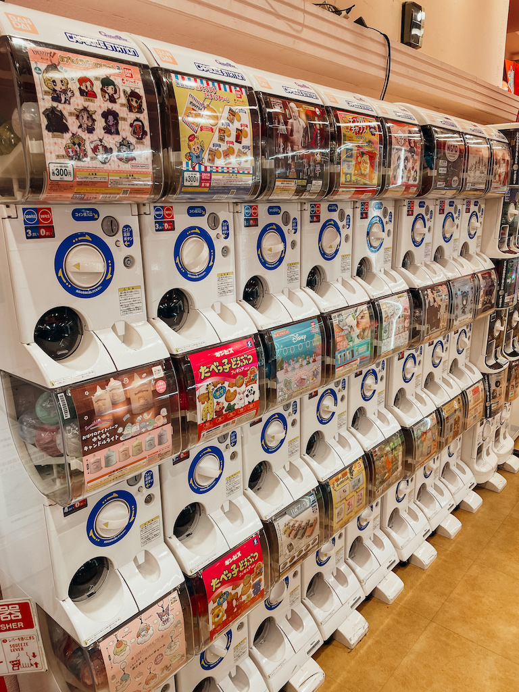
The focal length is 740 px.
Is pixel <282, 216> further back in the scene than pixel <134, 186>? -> yes
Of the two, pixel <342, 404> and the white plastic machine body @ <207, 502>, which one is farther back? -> pixel <342, 404>
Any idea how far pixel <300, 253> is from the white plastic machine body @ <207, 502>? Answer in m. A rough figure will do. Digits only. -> 0.6
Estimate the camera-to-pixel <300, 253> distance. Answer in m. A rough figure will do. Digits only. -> 1.8
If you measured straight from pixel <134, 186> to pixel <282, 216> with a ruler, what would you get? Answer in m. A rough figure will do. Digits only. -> 0.5
